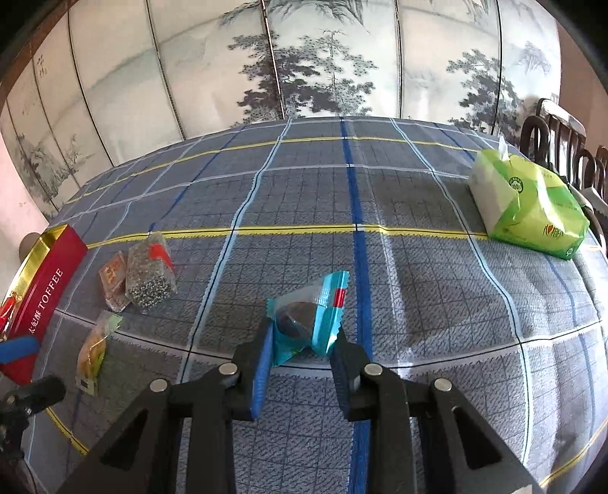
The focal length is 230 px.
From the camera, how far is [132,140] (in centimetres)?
84.1

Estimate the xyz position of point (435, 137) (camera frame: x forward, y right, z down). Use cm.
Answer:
(31.7, 24.0, -22.2)

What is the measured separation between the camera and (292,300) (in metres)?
0.111

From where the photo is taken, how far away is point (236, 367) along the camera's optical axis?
0.073 meters

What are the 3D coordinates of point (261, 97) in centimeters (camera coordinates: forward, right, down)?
(73.7, -15.0, -64.7)

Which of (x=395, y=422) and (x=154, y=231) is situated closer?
(x=395, y=422)

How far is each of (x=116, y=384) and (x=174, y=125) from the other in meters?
1.124

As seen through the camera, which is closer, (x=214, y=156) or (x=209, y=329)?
(x=209, y=329)

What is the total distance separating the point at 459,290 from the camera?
0.129 metres

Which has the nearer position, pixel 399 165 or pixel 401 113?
pixel 399 165

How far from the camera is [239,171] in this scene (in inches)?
10.93

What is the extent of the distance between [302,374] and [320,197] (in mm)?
159

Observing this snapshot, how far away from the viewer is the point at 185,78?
0.661 meters

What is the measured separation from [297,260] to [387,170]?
166mm

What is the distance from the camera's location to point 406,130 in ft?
1.121

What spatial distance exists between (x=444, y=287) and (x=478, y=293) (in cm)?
2.8

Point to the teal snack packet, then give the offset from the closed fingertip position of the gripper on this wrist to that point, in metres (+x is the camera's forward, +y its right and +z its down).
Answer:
(310, 317), offset (-0.026, 0.004, -0.012)

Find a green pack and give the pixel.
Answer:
(528, 205)

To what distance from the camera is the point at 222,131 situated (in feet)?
1.472
